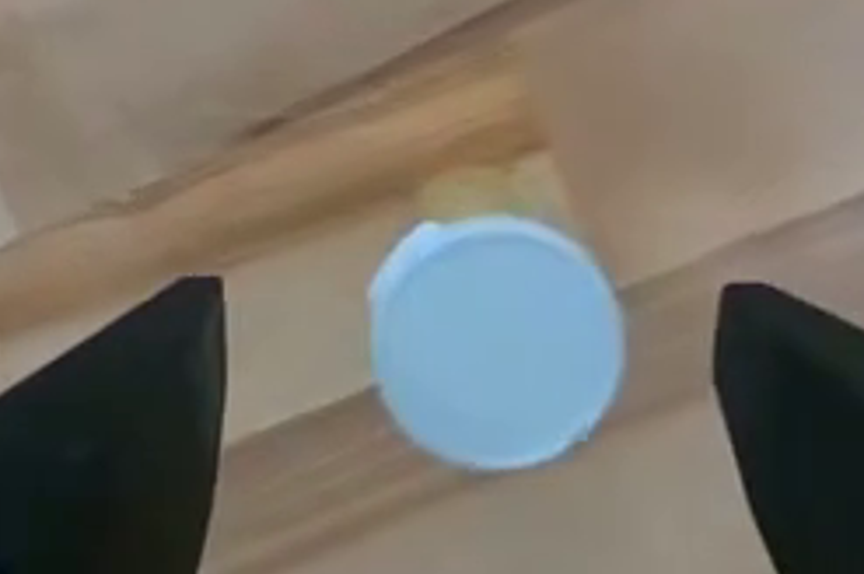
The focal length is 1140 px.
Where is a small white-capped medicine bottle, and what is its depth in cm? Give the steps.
Pixel: (494, 341)
Endpoints: (372, 320), (624, 320)
Size in pixels = 624 − 372 = 252 px
Real size ≈ 2.6 cm
Distance from the camera = focal length × real size / size in pixels = 1140 × 2.6 / 252 = 11.8 cm
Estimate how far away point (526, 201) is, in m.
0.18
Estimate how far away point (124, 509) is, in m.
0.07
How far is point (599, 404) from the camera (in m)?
0.12
